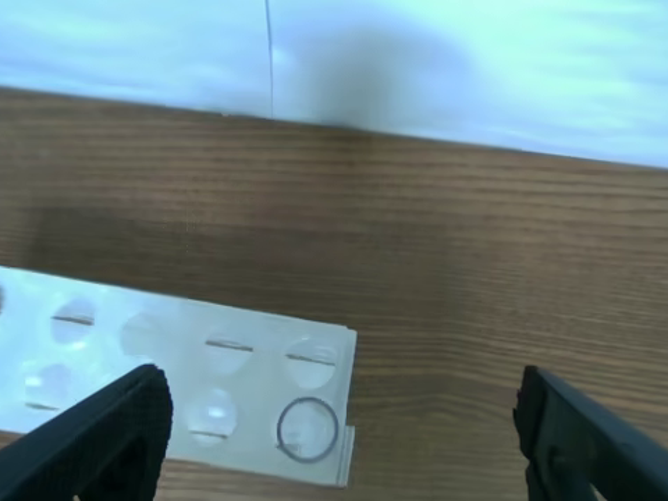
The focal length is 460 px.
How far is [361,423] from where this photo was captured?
0.806 feet

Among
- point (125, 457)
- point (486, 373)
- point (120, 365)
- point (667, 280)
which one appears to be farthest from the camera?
point (667, 280)

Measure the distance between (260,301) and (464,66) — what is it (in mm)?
178

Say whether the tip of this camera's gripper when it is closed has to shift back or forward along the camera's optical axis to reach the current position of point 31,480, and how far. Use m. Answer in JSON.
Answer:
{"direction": "back", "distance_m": 0.040}

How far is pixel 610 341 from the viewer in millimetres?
274

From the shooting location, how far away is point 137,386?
0.086 m

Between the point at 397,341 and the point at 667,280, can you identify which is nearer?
the point at 397,341

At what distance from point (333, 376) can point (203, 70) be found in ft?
0.676

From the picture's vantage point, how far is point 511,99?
10.85 inches

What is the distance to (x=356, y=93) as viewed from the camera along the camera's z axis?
0.935 ft

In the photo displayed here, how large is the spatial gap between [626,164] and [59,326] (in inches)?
14.30

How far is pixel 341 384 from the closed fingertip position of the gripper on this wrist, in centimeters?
7.3

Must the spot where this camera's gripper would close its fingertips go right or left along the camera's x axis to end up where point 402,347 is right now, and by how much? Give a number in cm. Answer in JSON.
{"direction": "right", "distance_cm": 3.8}

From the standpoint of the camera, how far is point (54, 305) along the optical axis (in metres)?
0.169

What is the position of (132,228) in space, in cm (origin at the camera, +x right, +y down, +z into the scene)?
(-12.2, -1.3, 27.8)

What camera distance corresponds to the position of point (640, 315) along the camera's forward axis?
282mm

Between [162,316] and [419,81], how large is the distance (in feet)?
0.646

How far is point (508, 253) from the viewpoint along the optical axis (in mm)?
291

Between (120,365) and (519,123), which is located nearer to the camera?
(120,365)

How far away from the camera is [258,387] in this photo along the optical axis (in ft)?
0.538

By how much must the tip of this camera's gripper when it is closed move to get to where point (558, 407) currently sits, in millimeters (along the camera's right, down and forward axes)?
(37, -2, -19)

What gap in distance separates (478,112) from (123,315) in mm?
237

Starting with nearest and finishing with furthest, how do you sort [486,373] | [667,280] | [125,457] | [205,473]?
1. [125,457]
2. [205,473]
3. [486,373]
4. [667,280]

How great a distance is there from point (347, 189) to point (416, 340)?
0.349ft

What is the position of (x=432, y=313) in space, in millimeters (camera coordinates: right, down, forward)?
(59, 38, 272)

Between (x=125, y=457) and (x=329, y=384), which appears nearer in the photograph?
(x=125, y=457)

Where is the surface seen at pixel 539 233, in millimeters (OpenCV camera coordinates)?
(137, -12, 299)
